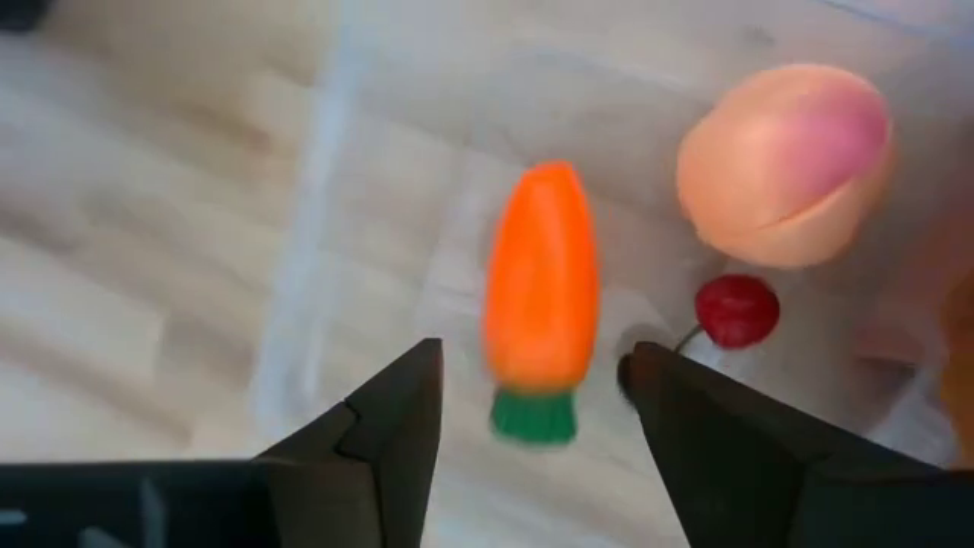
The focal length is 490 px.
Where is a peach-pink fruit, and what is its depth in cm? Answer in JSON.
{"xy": [786, 160], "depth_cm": 12.7}
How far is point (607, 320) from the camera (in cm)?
19.3
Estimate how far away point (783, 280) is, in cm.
17.6
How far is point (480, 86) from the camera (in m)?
0.185
